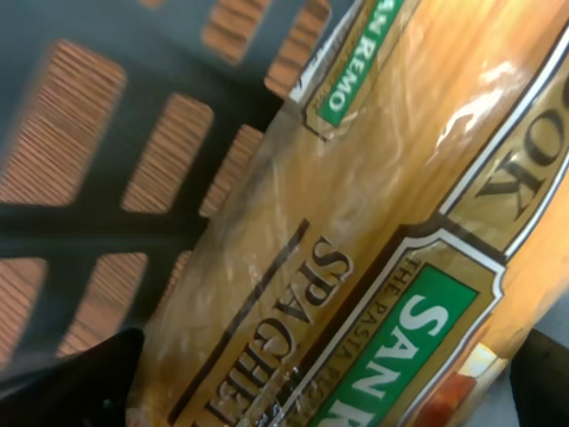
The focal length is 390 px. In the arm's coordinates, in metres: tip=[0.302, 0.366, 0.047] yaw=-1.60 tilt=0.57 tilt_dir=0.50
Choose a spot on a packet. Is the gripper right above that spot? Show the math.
Packet: at (334, 322)
Where the gripper would land: (320, 350)
Gap right in the image ≈ 0.011 m
Gap up in the image ≈ 0.013 m
Image right, in the arm's axes = (cos(yaw), sin(yaw)) = (cos(-1.60), sin(-1.60)) = (-0.029, -1.000)
Image up, in the arm's axes = (-sin(yaw), cos(yaw)) = (1.000, -0.029)
Move = gap right * image right + gap up * image up = 0.011 * (-0.029, -1.000) + 0.013 * (1.000, -0.029) = (0.013, -0.011) m
Target = tip + move = (0.302, 0.366) + (0.013, -0.011) = (0.315, 0.355) m
Length of the move = sqrt(0.013^2 + (-0.011)^2) = 0.017 m
Lined up (within 0.02 m)? 0.017 < 0.02, so yes
